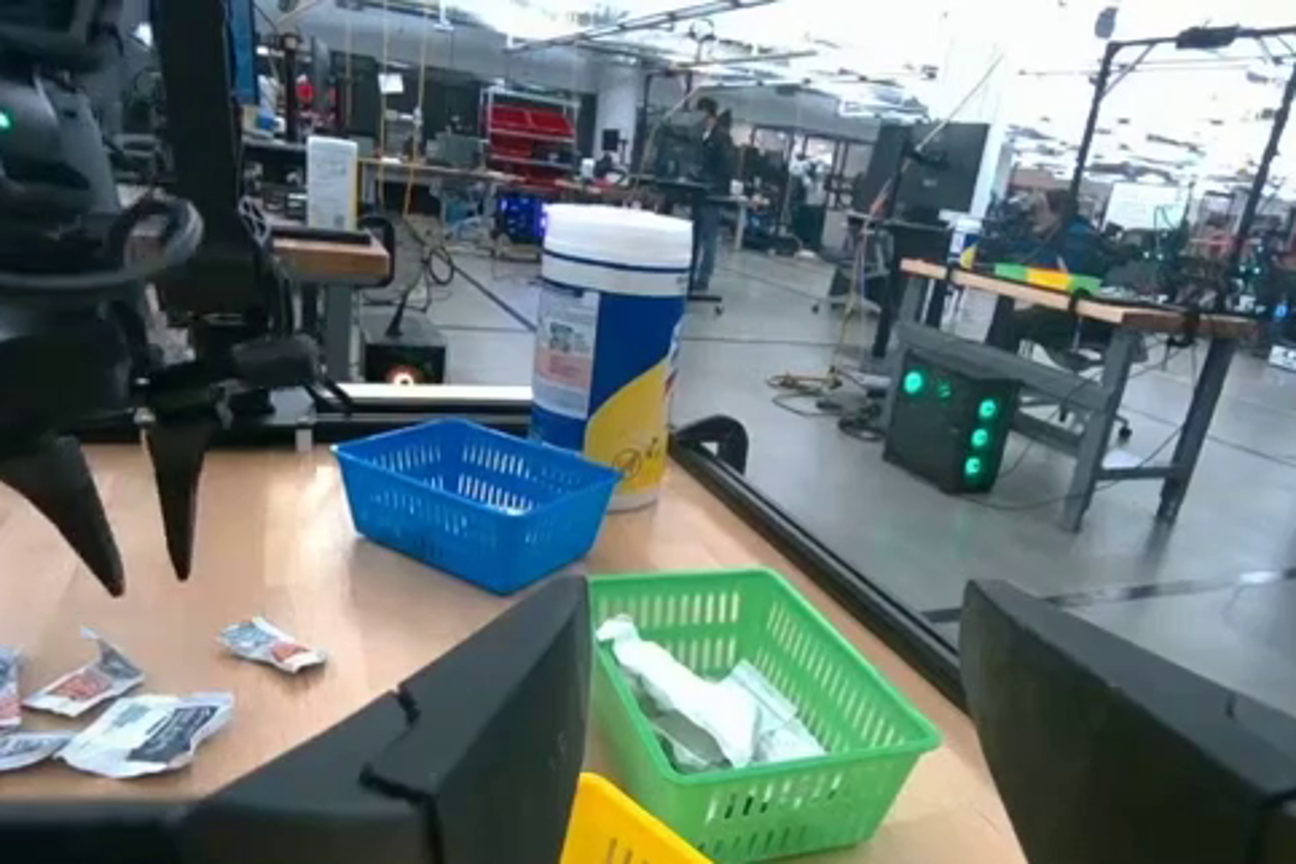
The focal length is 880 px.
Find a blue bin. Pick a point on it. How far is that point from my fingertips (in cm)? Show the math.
Where the fingertips would meet: at (769, 634), depth: about 10.9 cm
Blue bin: at (441, 500), depth: about 51.9 cm
Forward = object depth - fingertip depth = 51.9 - 10.9 = 41.0 cm
Right of the fingertips: about -15.5 cm
Down from the fingertips: about -1.0 cm
Straight-line distance = sqrt(forward^2 + right^2 + down^2) = sqrt(41.0^2 + (-15.5)^2 + (-1.0)^2) = 43.8 cm
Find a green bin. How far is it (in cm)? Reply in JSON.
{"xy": [755, 814], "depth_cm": 33.6}
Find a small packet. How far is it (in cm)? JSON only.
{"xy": [256, 639], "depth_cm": 44.3}
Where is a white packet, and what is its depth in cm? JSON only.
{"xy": [140, 739], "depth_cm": 35.9}
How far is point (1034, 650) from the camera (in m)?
0.085
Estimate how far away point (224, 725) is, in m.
0.381
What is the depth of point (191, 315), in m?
0.368
